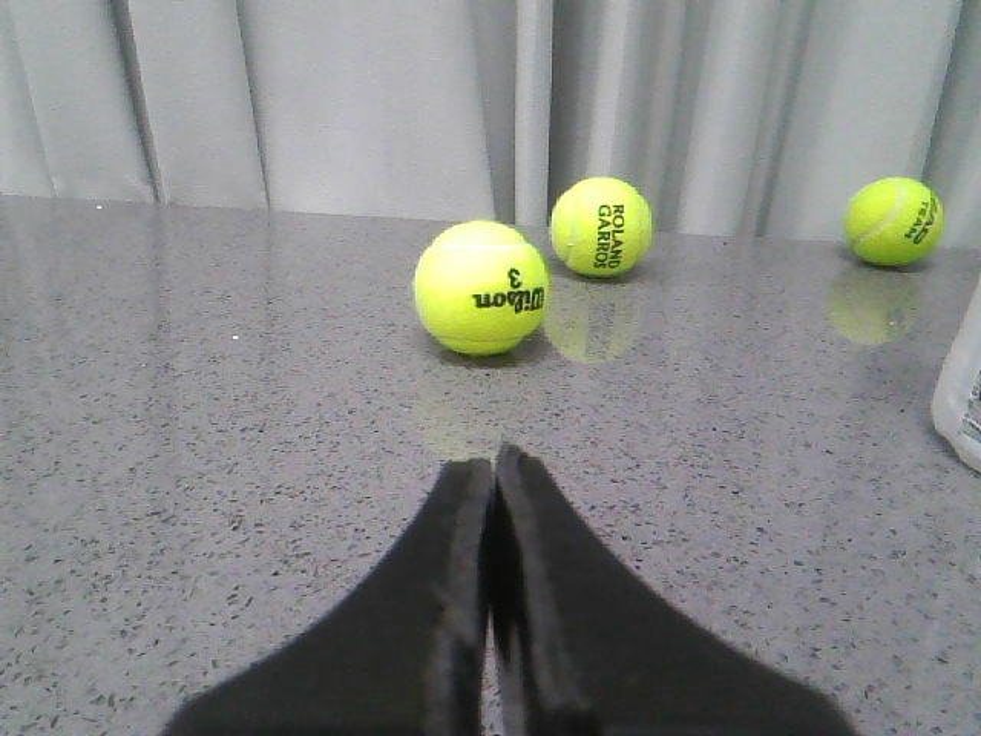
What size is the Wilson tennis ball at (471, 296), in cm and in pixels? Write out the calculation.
Actual size ≈ 6.5 cm
Edge pixels: (432, 336), (526, 241)
Apparent size = √((526 - 432)² + (336 - 241)²) = 134 px
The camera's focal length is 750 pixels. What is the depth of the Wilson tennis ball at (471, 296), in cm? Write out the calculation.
Depth = focal length × actual size / apparent size = 750 × 6.5 / 134 = 36.4 cm
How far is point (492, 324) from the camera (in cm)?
35.8
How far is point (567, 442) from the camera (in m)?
0.313
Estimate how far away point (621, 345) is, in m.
0.410
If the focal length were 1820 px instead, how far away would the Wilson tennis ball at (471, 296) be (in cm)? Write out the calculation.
Depth = focal length × actual size / apparent size = 1820 × 6.5 / 134 = 88.3 cm
